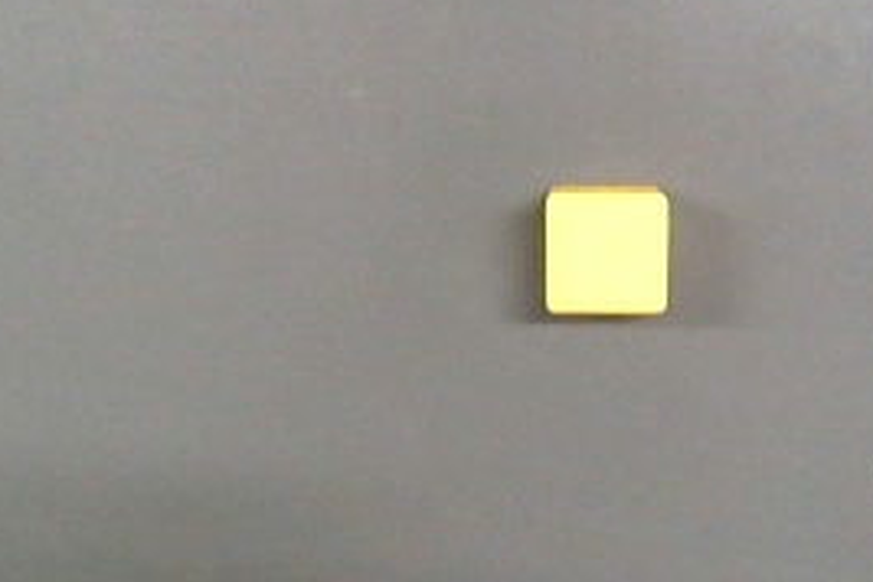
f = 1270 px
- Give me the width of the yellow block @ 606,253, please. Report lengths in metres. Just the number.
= 0.055
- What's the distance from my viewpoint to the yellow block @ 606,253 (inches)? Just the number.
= 20.5
